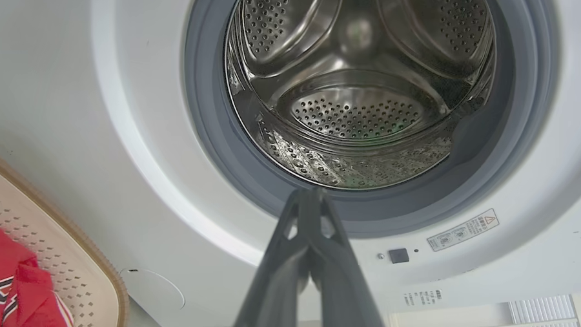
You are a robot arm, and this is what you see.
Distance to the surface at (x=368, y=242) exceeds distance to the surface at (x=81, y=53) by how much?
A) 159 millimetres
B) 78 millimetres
B) 78 millimetres
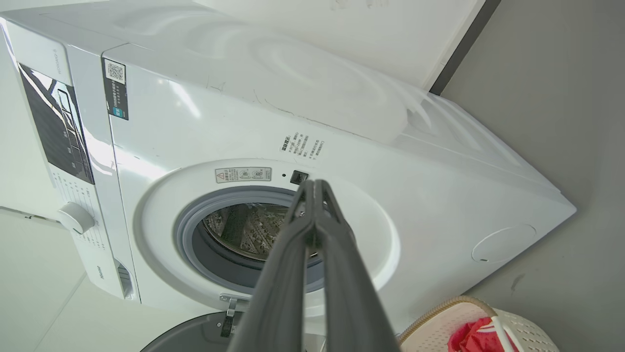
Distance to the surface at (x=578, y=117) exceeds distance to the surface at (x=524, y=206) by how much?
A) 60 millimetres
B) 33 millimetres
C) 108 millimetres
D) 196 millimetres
A) 60 millimetres
